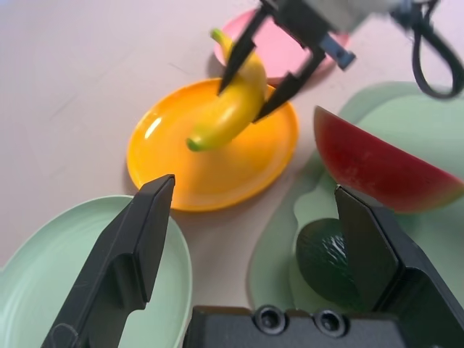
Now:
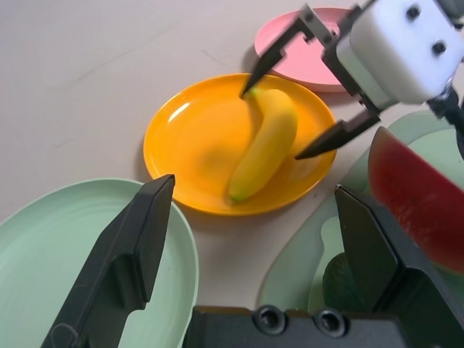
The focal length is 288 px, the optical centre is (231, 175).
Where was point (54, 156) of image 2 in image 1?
[48, 187]
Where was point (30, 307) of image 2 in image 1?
[51, 321]
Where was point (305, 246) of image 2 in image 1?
[282, 225]
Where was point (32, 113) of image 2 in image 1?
[22, 151]
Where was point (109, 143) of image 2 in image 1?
[97, 166]
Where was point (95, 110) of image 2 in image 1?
[79, 138]
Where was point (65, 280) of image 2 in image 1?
hidden
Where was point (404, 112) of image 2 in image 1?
[356, 90]
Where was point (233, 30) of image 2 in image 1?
[194, 40]
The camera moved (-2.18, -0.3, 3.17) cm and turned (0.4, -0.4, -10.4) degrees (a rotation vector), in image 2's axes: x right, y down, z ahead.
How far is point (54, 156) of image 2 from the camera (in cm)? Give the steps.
In image 1: (48, 187)
Lens distortion: small
With the camera's turn undone = (48, 187) rotated by (-0.4, 0.4, 10.4) degrees = (51, 156)
Disparity in x = 51 - 54 = -3 px, too small to triangulate
Depth by eye: about 35.5 cm
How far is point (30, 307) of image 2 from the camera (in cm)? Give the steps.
In image 1: (51, 321)
Lens distortion: small
With the camera's turn undone = (51, 321) rotated by (-0.4, 0.4, 10.4) degrees = (30, 288)
Disparity in y = 288 - 307 = -19 px
Pixels from centre = 288 - 175 = 113 px
Depth = (focal length * move down - pixels from centre * move ahead) / disparity = (288 * (-0.3) - 113 * 3.17) / (-19) = (-86.4 - 358.21) / (-19) = -444.61 / (-19) = 23.4 cm
